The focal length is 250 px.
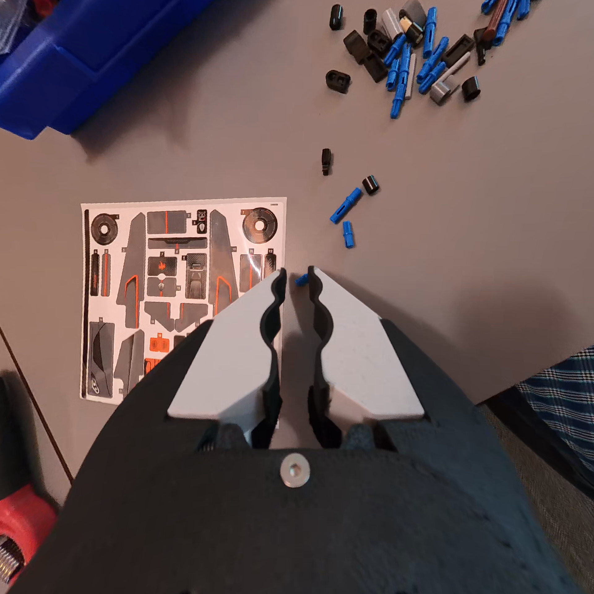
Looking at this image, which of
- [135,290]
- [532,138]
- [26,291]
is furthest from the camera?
[26,291]

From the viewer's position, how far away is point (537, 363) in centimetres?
13.4

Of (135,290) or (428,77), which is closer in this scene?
(428,77)

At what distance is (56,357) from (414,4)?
340mm

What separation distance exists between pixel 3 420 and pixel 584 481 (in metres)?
0.573

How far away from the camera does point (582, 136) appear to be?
130 millimetres

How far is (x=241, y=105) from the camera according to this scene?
168 millimetres

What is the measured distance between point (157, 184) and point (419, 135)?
178 millimetres

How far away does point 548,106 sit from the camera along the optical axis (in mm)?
132

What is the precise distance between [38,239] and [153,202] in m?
0.110

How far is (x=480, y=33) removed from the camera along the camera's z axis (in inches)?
5.37

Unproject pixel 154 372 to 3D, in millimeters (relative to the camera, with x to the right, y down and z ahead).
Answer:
(-43, 22, 74)

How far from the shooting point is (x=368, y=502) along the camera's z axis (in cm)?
4.5

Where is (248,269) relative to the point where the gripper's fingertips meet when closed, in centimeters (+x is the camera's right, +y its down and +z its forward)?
(-3.2, -0.3, 1.5)

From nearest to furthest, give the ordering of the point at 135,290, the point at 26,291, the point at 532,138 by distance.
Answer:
the point at 532,138 < the point at 135,290 < the point at 26,291

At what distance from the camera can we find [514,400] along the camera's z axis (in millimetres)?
265

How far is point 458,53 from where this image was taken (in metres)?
0.140

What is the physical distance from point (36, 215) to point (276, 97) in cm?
21.4

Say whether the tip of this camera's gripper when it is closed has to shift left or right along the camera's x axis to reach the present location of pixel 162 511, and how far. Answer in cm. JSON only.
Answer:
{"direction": "left", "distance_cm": 2.4}

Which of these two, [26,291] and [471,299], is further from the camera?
[26,291]

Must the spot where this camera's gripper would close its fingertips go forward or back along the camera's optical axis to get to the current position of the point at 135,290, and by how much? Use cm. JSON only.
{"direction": "forward", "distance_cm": 3.4}

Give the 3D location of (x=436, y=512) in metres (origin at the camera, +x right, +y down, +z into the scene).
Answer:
(0.024, 0.038, 0.044)

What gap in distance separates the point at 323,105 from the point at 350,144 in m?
0.031

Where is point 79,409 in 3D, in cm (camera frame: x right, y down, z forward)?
(-17.0, 8.8, 19.6)

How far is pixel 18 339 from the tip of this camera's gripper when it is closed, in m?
0.245

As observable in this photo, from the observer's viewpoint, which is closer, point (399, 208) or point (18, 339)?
point (399, 208)

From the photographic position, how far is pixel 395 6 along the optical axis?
0.486 feet
